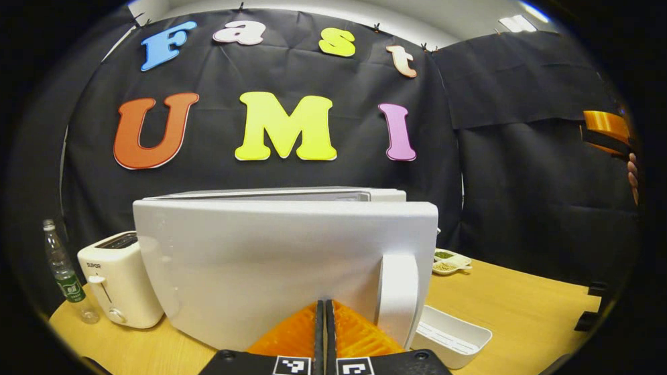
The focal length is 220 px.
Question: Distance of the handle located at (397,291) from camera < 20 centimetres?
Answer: yes

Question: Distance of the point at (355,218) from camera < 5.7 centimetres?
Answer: no

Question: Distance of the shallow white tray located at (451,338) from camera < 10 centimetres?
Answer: no

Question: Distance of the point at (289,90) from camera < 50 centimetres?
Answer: no

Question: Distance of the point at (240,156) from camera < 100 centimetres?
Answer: yes

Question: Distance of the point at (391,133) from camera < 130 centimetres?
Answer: yes

